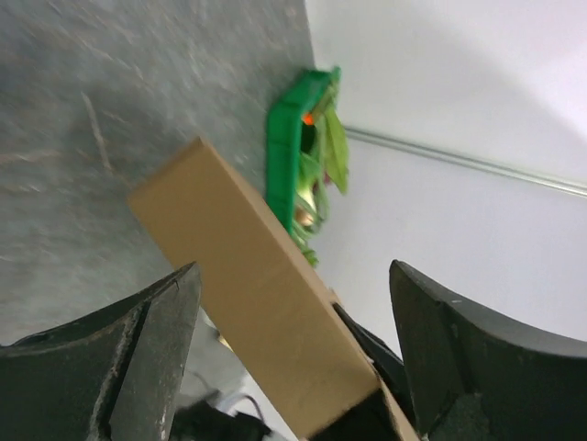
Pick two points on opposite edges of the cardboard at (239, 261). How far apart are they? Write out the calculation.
Real size ~ 18.0 cm
Edges: (168, 164), (348, 409)
Size in pixels = sqrt((348 - 168)**2 + (409 - 164)**2) = 304 px
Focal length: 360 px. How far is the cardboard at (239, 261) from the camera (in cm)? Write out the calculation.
Depth = focal length * real size / size in pixels = 360 * 18.0 / 304 = 21.3 cm
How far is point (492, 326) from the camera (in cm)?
7.8
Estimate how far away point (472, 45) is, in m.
0.625
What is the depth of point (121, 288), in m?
0.360
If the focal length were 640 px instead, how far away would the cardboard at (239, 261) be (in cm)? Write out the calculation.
Depth = focal length * real size / size in pixels = 640 * 18.0 / 304 = 37.9 cm
